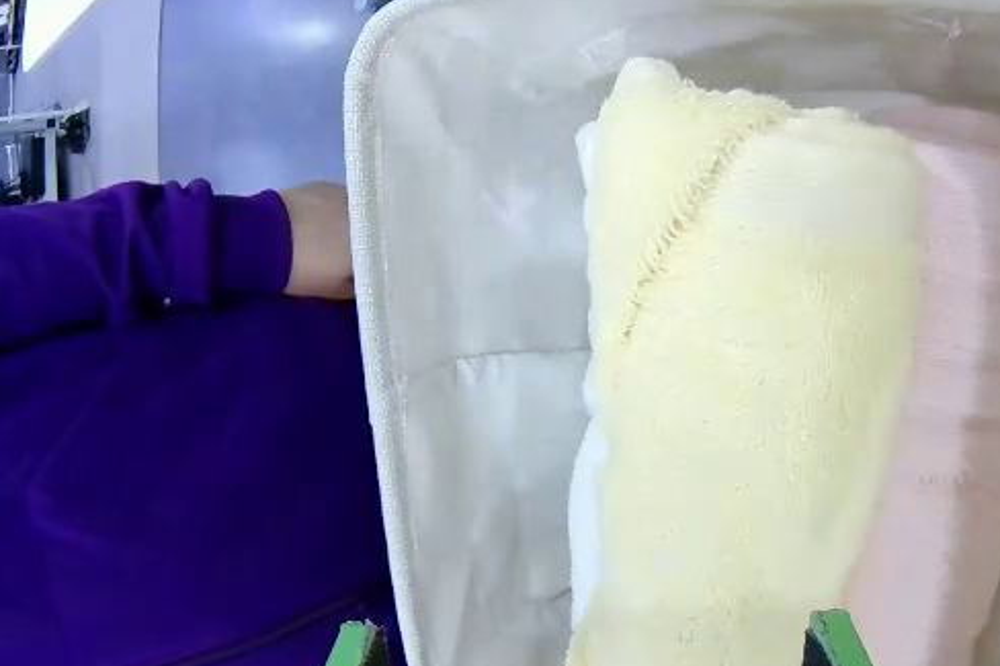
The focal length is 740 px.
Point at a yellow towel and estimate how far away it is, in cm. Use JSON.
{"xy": [755, 232], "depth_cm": 14.4}
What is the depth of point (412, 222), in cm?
24.3
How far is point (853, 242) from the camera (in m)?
0.142
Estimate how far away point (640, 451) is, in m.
0.168
